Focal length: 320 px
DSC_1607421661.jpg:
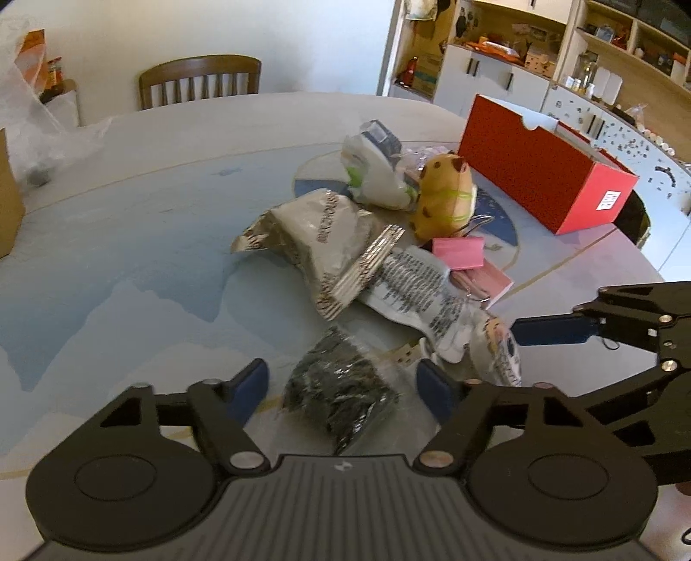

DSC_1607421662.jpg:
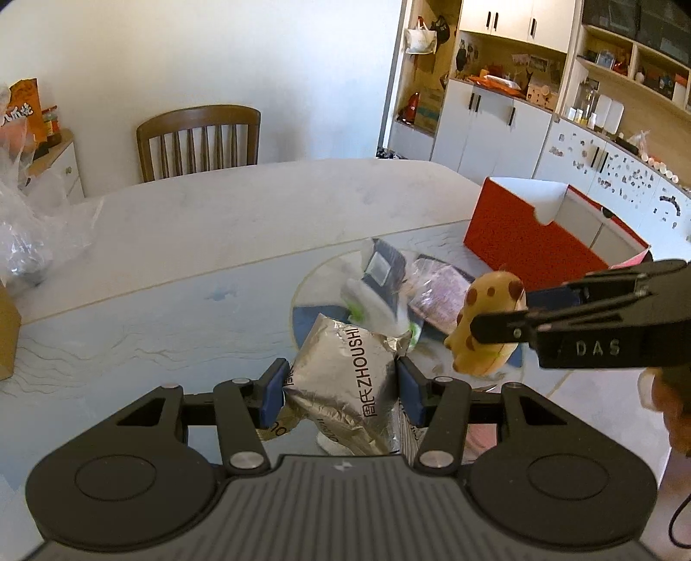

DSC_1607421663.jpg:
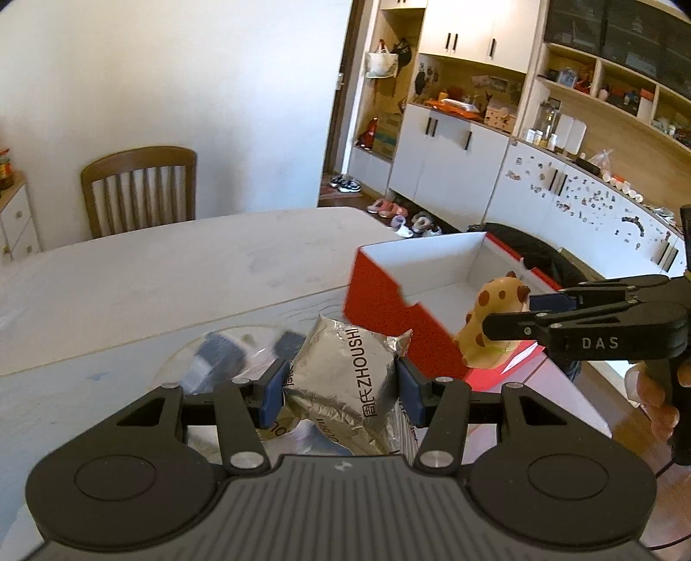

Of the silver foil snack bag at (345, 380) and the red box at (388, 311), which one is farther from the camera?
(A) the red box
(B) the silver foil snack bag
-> A
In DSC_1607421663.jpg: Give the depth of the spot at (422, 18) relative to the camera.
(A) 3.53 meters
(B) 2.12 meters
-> B
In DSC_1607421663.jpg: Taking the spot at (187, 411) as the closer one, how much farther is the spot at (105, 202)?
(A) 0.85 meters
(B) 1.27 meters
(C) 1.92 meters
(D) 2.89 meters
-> A
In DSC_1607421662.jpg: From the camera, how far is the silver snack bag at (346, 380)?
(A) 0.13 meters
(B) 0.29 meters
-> A
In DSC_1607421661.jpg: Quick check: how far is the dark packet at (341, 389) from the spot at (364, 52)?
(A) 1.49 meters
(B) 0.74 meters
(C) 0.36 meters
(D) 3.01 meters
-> A
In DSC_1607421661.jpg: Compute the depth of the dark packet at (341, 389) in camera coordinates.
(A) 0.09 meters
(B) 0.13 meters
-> B
